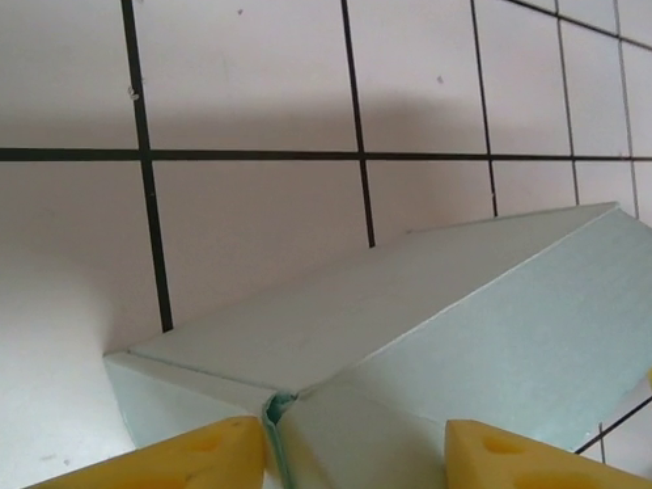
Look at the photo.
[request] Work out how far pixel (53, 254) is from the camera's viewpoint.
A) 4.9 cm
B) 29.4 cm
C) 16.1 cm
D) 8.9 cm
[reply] C)
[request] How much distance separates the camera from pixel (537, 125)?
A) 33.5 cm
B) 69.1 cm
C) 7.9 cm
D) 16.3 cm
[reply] A)
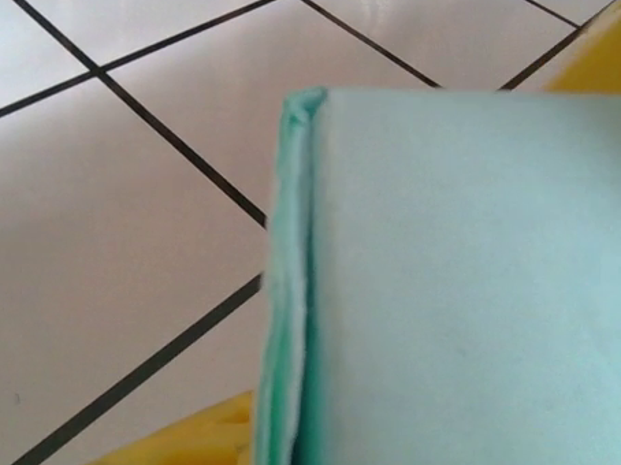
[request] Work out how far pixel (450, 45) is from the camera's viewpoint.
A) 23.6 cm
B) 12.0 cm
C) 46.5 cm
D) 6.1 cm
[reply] A)
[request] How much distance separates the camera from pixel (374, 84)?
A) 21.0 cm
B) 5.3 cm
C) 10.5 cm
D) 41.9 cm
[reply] A)
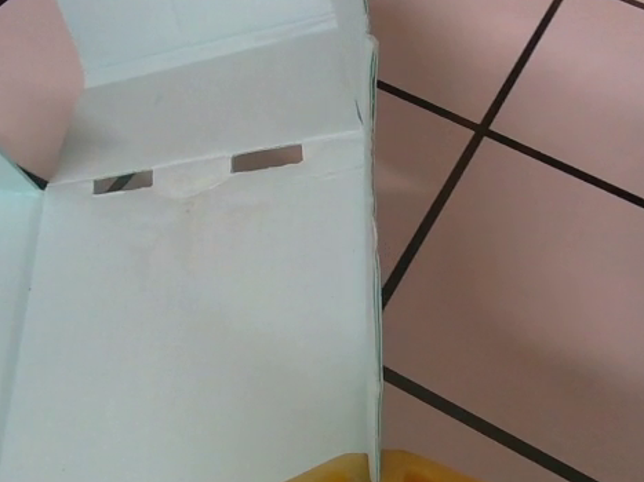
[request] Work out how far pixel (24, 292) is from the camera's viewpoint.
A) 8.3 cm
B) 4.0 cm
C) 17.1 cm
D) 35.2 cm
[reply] C)
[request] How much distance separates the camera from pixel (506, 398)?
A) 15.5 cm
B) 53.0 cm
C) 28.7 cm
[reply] A)
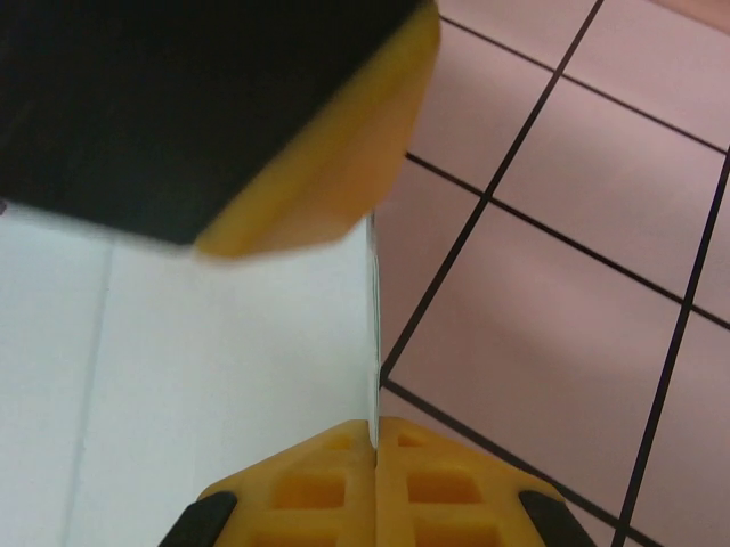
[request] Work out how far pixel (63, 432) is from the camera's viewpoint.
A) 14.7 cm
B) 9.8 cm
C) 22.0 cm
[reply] A)
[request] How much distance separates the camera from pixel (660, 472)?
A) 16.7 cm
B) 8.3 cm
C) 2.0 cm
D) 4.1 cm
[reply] A)
